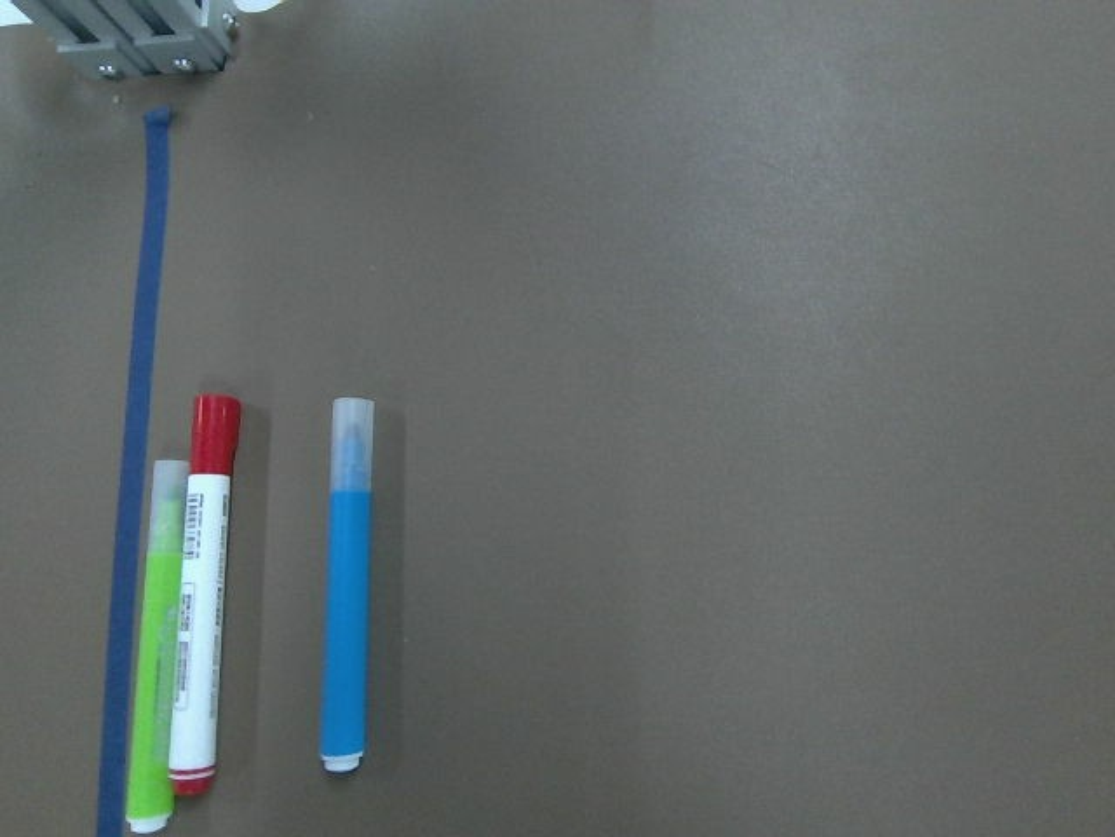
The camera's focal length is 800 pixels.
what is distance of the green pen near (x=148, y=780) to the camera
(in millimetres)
289 millimetres.
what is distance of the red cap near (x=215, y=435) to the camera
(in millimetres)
310 millimetres.
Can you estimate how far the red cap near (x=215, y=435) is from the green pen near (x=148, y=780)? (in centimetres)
Roughly 12.7 centimetres in a straight line.
